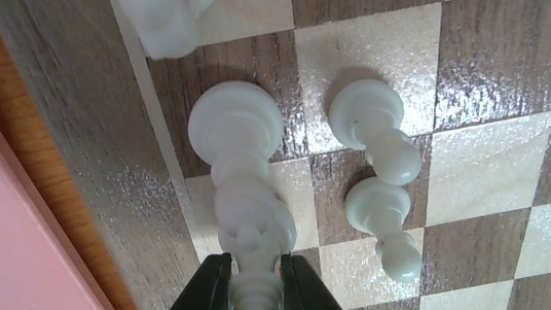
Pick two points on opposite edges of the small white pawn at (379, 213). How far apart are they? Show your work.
Real size ~ 2.3 cm
Edge pixels: (373, 178), (392, 278)
Apparent size = sqrt((392 - 373)**2 + (278 - 178)**2) = 102 px
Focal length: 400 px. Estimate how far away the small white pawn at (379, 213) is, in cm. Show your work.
Depth = focal length * real size / apparent size = 400 * 2.3 / 102 = 9.0 cm
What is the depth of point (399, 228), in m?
0.090
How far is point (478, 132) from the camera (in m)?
0.095
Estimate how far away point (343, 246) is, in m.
0.111
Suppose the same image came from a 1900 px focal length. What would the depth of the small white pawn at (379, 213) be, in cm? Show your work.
Depth = focal length * real size / apparent size = 1900 * 2.3 / 102 = 42.8 cm
